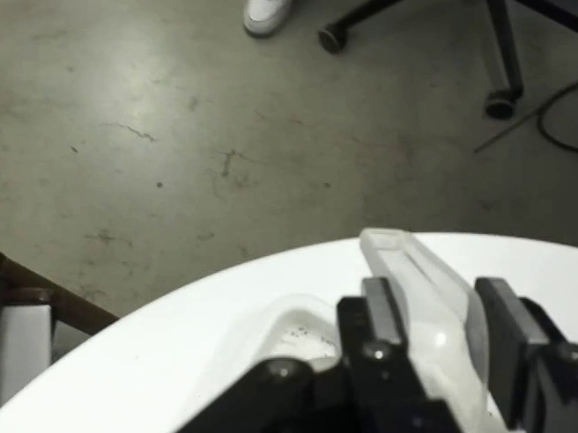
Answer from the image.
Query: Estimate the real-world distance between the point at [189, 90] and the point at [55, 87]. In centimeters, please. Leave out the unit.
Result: 33.4
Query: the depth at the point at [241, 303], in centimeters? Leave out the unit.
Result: 51.2
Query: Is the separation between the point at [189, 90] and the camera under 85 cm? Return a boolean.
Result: false
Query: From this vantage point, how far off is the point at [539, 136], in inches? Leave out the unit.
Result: 53.7
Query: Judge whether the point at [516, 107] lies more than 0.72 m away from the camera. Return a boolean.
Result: true
